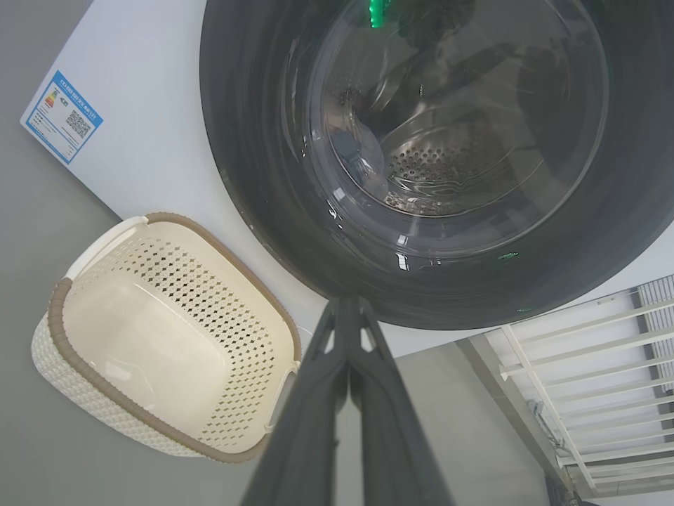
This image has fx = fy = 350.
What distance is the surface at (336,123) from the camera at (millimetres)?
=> Roughly 367 millimeters
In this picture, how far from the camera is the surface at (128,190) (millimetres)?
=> Roughly 456 millimeters
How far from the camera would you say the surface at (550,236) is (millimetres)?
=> Roughly 343 millimeters
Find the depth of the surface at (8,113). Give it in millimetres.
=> Roughly 439 millimeters
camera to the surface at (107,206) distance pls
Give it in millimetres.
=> Roughly 480 millimeters
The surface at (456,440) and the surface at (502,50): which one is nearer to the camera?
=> The surface at (502,50)
